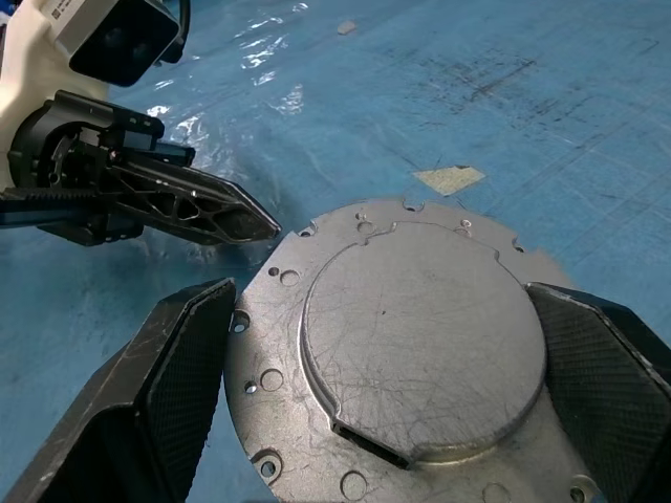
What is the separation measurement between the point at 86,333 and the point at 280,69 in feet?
0.867

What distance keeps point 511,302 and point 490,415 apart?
27 millimetres

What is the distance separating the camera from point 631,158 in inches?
7.48

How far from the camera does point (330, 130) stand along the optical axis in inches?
10.73

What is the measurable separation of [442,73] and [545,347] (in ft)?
0.810

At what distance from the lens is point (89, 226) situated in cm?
16.8

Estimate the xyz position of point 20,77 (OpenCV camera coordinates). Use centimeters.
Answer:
(-11.5, -6.6, 15.2)

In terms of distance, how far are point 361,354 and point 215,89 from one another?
13.57 inches

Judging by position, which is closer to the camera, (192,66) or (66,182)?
(66,182)

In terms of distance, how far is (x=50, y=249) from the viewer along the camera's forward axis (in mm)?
260

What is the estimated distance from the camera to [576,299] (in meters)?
0.081

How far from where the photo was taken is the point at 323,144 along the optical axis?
0.866ft

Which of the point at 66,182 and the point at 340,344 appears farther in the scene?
the point at 66,182

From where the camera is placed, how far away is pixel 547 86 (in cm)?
24.3

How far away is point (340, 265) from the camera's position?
0.323 ft

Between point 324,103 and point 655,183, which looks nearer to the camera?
point 655,183

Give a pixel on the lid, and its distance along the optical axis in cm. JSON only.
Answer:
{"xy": [419, 345], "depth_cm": 8.4}

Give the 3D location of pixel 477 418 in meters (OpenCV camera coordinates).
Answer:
(0.027, 0.030, 0.075)
